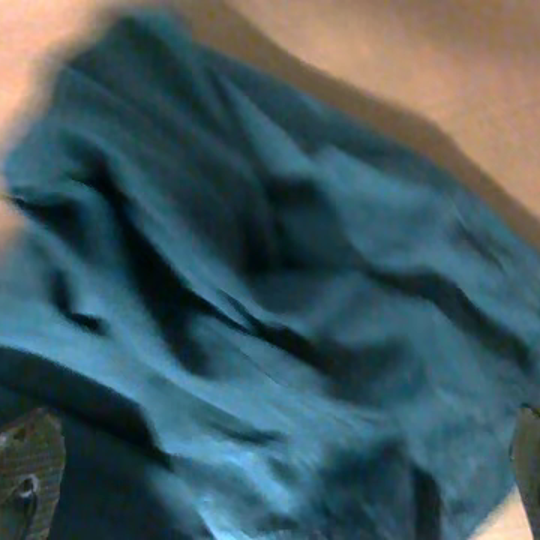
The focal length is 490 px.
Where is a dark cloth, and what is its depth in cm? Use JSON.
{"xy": [282, 324], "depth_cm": 23.8}
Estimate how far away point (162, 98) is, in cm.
22.2
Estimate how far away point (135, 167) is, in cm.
21.5
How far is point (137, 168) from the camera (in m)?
0.215
